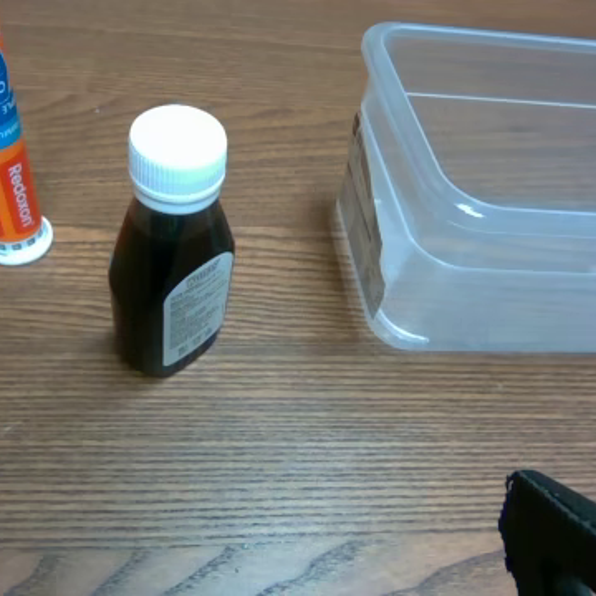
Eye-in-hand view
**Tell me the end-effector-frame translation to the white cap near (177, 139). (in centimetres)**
1.9cm to the left, 4.5cm up and 9.1cm forward in the hand's frame.

